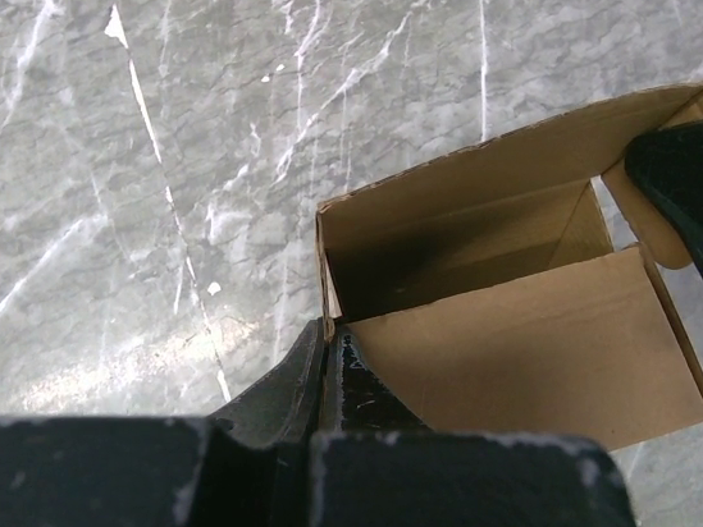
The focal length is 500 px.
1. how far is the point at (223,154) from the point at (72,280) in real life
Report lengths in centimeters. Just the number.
10.2
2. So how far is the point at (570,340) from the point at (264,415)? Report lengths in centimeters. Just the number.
11.7
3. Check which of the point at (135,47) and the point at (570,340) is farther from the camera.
point at (135,47)
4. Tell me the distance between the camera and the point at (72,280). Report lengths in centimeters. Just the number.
25.6
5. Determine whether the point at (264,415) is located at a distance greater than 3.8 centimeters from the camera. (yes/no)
Yes
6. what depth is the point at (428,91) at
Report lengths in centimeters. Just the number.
28.9
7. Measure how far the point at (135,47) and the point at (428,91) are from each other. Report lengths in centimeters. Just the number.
16.8
